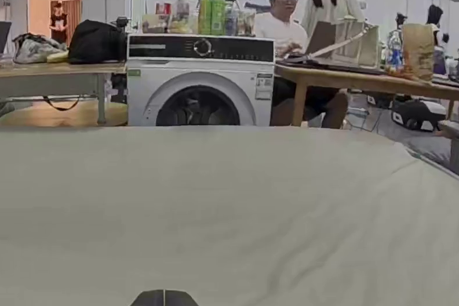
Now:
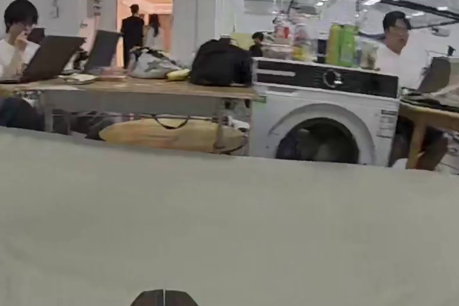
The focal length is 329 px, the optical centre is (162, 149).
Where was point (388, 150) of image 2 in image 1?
[268, 112]
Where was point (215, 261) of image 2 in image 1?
[36, 211]
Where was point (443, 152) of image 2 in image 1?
[343, 112]
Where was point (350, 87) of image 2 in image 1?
[223, 54]
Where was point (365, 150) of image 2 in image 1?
[245, 113]
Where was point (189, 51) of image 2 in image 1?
hidden
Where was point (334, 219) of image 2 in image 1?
[169, 172]
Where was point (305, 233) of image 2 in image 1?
[132, 185]
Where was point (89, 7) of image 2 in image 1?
out of view
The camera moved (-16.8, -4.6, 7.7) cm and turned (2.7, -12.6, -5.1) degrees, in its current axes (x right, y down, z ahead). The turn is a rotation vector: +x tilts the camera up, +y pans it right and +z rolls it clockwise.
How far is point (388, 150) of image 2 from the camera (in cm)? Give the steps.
Match in image 1: (268, 112)
Lens distortion: too large to triangulate
Estimated depth ≈ 109.8 cm
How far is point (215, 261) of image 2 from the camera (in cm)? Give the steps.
Match in image 1: (36, 211)
Lens distortion: too large to triangulate
Estimated depth ≈ 43.3 cm
